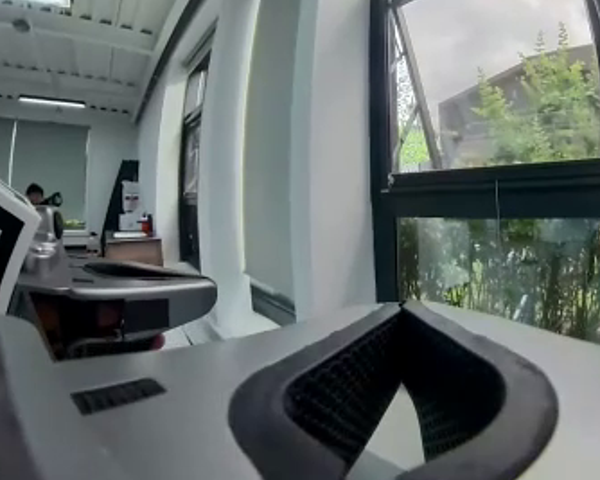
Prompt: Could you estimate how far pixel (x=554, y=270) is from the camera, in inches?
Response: about 20.6 in

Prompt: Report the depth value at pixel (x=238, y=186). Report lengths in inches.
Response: about 58.4 in

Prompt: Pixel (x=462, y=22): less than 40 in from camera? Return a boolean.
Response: true

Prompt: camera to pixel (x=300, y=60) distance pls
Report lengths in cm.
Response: about 66.1 cm

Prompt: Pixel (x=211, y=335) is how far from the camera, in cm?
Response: about 153.9 cm

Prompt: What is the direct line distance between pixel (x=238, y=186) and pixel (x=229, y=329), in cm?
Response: about 71.4 cm

